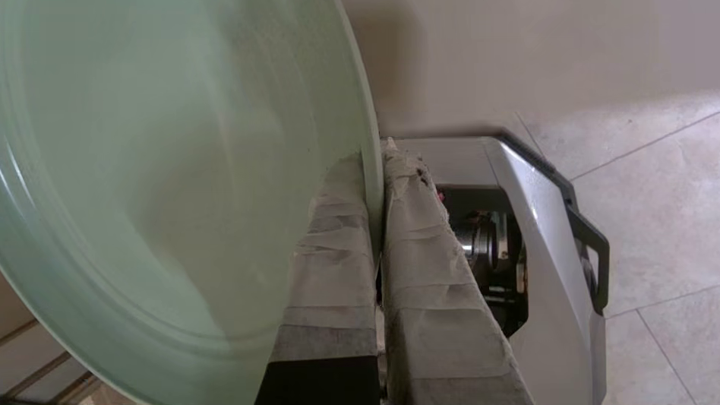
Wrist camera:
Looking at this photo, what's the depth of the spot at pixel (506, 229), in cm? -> around 101 cm
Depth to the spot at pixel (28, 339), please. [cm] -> around 172 cm
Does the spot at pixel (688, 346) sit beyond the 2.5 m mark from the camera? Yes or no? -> no
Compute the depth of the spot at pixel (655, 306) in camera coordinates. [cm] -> around 108 cm
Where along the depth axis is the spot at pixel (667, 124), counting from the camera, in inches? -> around 37 in
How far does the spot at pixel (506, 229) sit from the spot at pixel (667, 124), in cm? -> around 36 cm
